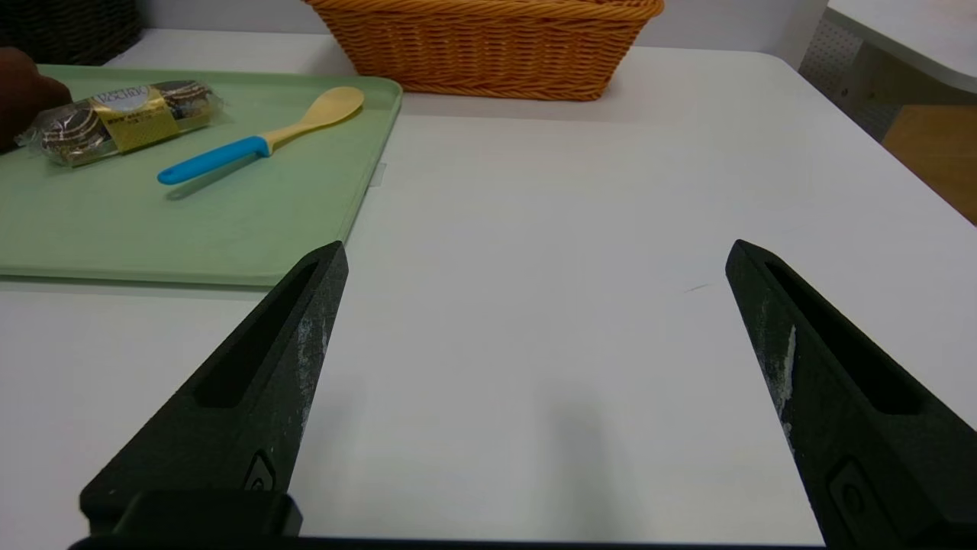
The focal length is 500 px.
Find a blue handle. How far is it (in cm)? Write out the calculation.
Location: (218, 157)
Opposite edges: (157, 177), (267, 144)
Size in the image = sqrt((267 - 157)^2 + (177 - 144)^2) = 115 px
Real size ≈ 7.2 cm
Distance from the camera = focal length * real size / size in the image = 500 * 7.2 / 115 = 31.3 cm
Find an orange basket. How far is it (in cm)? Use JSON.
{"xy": [500, 48], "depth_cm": 40.6}
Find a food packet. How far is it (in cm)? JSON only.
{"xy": [113, 123], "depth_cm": 34.0}
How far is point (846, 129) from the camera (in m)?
0.422
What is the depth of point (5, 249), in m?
0.276
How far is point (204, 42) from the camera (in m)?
0.540
